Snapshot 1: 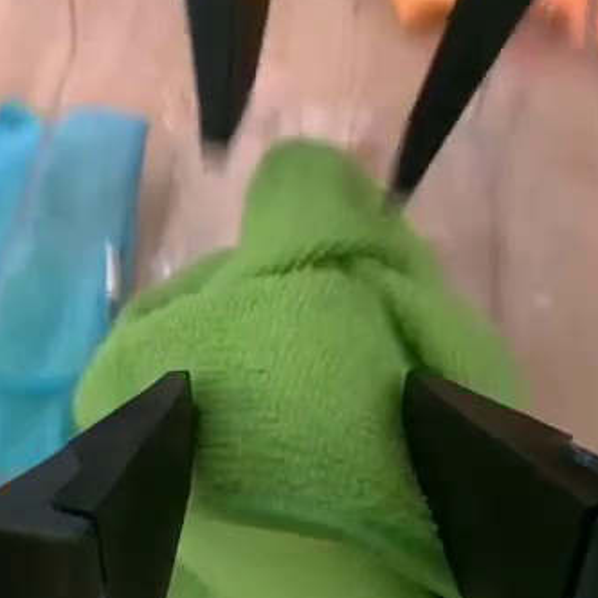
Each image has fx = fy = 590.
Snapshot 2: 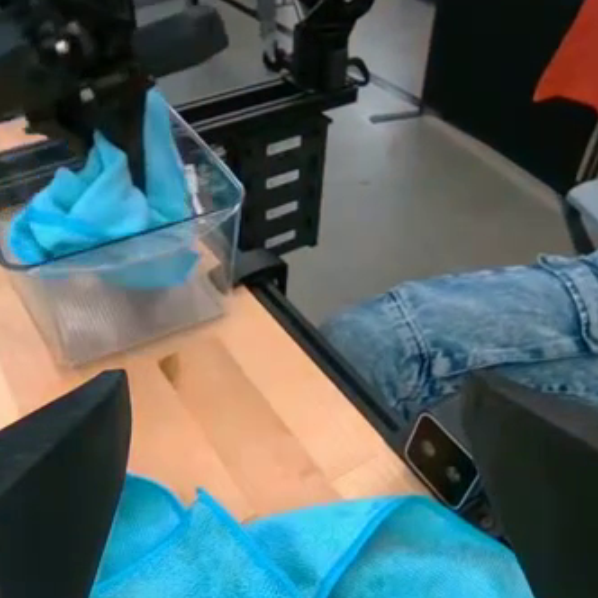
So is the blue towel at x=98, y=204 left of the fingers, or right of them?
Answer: Left.
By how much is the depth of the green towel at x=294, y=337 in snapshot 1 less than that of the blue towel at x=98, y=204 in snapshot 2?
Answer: 24.7 cm.
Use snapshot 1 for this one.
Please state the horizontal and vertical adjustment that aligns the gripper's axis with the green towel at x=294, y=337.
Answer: Left by 0.1 cm / up by 1.2 cm.
